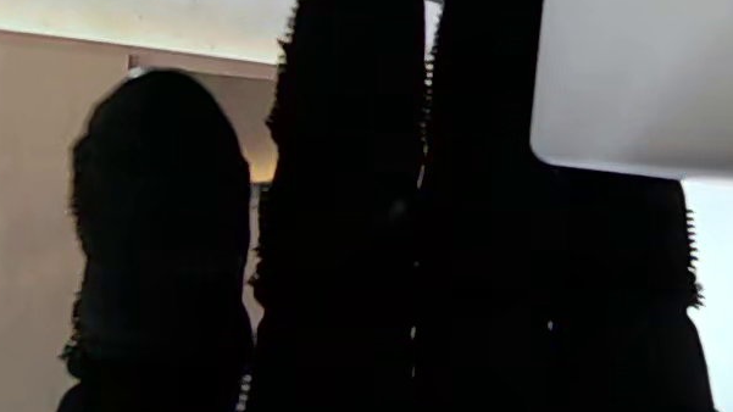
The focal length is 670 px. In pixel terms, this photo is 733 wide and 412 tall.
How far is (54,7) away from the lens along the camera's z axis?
549 mm

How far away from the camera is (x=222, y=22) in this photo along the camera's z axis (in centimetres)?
67.2

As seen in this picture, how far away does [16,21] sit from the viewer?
0.530 meters

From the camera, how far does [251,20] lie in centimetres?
69.8

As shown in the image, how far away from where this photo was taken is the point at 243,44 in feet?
2.273

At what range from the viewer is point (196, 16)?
2.128 ft

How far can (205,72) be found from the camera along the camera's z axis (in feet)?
2.174
